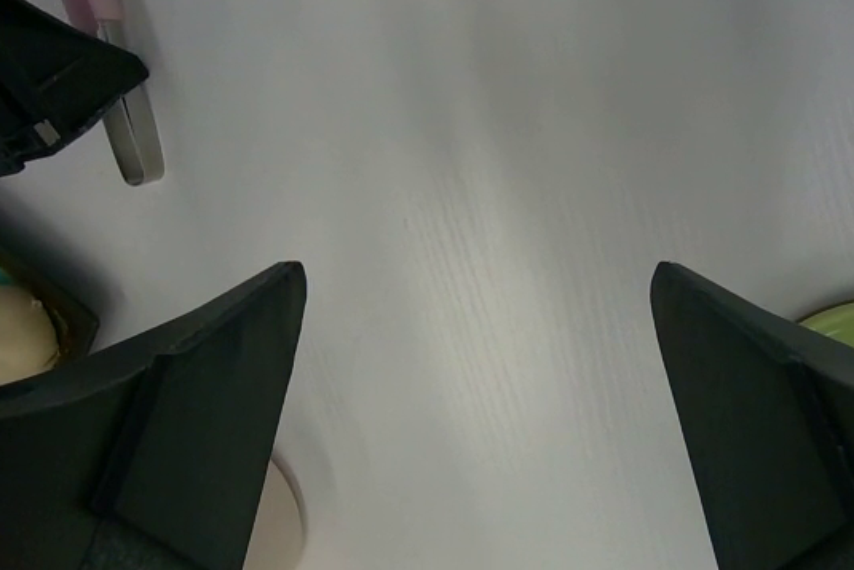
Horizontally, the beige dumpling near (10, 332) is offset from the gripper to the left.
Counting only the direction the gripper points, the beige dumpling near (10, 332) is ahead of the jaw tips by 0.077 metres.
